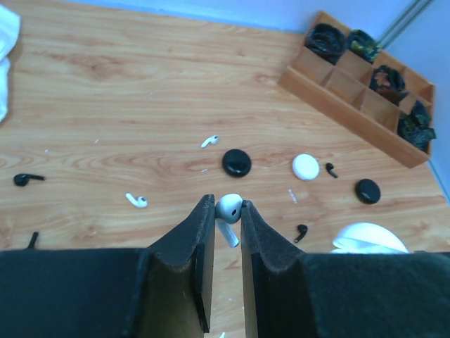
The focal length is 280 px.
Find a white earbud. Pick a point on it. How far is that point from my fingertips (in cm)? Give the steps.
Where the fingertips would meet: at (227, 205), depth ≈ 14.9 cm
White earbud: at (139, 202), depth ≈ 37.5 cm
Ahead = object depth - fingertip depth = 37.5 - 14.9 = 22.6 cm
Right of the fingertips ≈ -12.2 cm
Down from the fingertips ≈ 2.4 cm
Distance = sqrt(ahead^2 + right^2 + down^2) = sqrt(22.6^2 + (-12.2)^2 + 2.4^2) = 25.8 cm
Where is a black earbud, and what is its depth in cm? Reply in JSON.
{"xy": [21, 179], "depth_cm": 34.1}
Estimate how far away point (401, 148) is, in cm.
56.1
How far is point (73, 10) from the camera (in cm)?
49.1
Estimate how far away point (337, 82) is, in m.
0.607
